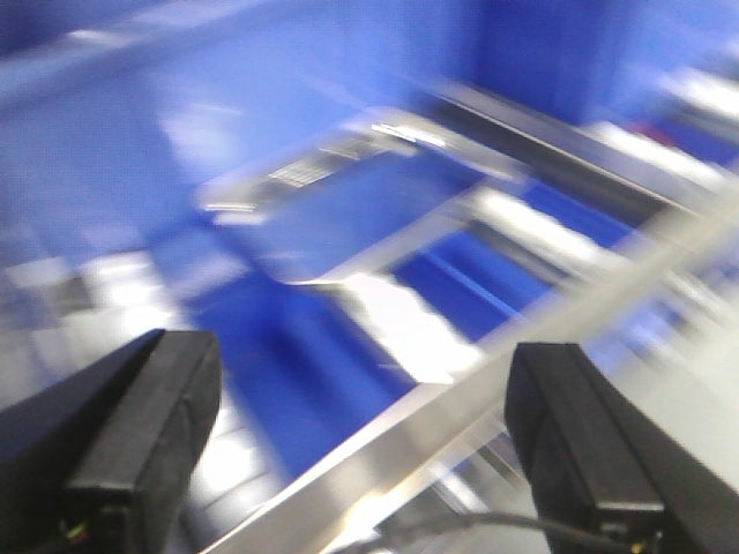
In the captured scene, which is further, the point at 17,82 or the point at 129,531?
the point at 17,82

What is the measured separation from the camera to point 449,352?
0.368 meters

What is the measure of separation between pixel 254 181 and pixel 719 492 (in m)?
0.493

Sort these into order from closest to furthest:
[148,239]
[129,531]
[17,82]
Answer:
[129,531], [17,82], [148,239]

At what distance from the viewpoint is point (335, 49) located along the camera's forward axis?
51.8 centimetres

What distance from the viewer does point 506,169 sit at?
0.530 m

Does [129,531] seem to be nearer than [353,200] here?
Yes

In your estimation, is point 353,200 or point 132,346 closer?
point 132,346

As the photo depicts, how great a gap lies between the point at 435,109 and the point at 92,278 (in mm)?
387

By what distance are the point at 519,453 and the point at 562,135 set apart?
1.792 ft

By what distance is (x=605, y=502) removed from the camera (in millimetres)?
76

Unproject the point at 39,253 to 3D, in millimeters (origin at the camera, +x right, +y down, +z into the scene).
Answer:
(-253, 0, 458)

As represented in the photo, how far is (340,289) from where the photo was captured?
44.0 cm

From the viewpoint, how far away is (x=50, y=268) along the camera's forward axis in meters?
0.476

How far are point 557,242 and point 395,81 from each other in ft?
0.804

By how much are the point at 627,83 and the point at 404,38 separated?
233mm

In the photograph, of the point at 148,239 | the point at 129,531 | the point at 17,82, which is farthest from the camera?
the point at 148,239

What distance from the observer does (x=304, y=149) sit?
0.559 meters

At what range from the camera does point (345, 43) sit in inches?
20.57

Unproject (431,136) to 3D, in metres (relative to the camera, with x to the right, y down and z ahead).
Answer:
(0.078, -0.121, 0.594)

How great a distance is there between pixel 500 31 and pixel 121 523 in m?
0.639

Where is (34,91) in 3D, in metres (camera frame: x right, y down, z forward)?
(-0.224, -0.112, 0.399)

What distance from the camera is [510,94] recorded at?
0.650 meters
